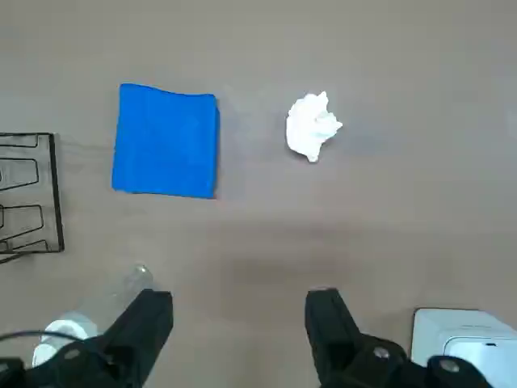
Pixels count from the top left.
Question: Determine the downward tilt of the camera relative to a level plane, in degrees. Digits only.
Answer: 85

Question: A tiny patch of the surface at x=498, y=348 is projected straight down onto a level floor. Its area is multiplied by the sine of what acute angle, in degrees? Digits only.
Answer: 88

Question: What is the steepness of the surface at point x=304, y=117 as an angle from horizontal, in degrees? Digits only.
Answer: 8

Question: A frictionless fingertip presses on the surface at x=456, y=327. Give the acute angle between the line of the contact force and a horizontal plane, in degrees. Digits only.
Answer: 2

